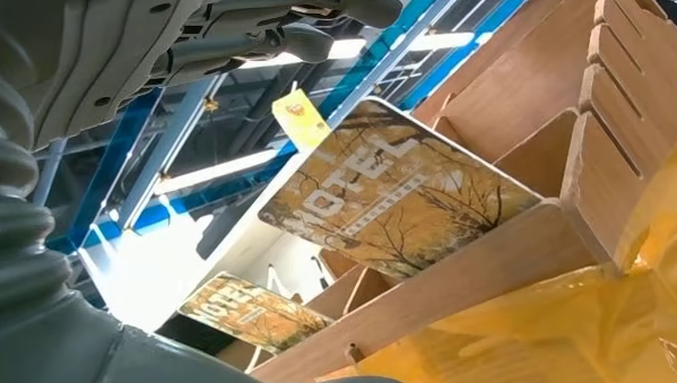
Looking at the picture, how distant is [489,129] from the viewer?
0.205 meters

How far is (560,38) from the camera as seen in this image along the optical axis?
178 mm

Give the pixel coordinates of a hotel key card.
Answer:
(399, 190)

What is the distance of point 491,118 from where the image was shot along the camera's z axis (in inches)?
8.02

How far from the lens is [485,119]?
20.6 cm

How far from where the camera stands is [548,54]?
18.2cm
